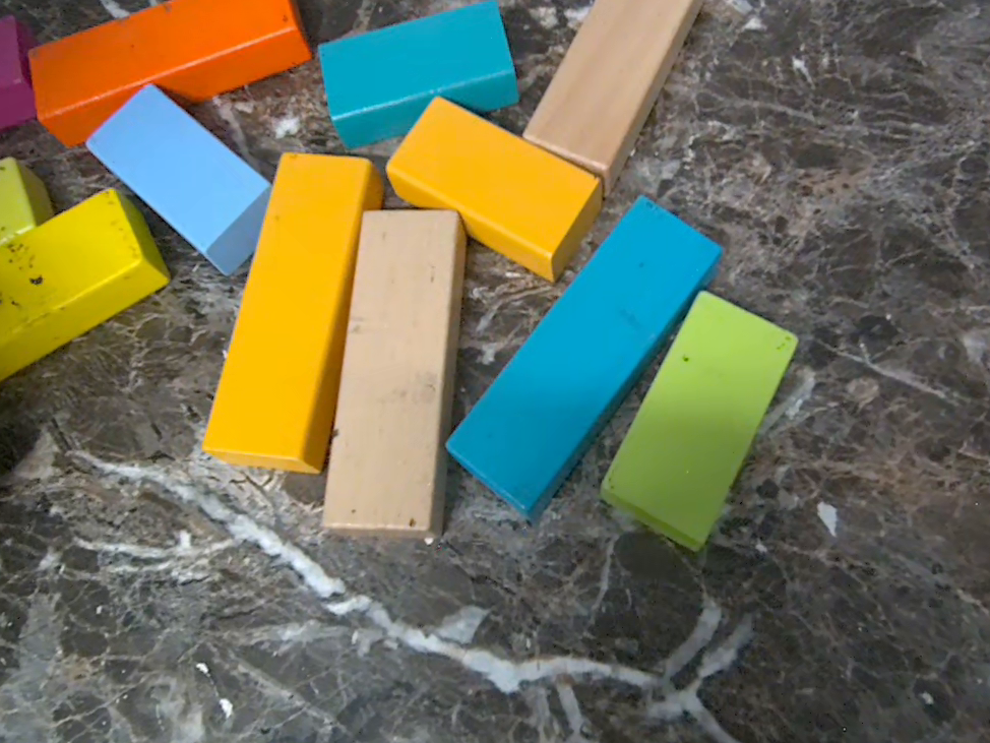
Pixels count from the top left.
Can the hand, opened 1.3 centimeters, get around the green block @ <698, 417>?
A: Yes
B: No
Answer: B
How far back from the lens is the speckled yellow block @ <7, 305>?
A: 20.5 centimeters
B: 31.7 centimeters
C: 13.3 centimeters
D: 8.6 centimeters
Answer: A
Need the green block @ <698, 417>'s length.
A: 53.8 centimeters
B: 12.7 centimeters
C: 26.2 centimeters
D: 6.2 centimeters
Answer: D
Checking: how far is the speckled yellow block @ <7, 305> from the green block @ <698, 417>?
A: 13.8 centimeters
B: 20.6 centimeters
Answer: B
What's the camera's distance to the green block @ <698, 417>?
A: 9.1 centimeters
B: 18.2 centimeters
Answer: B
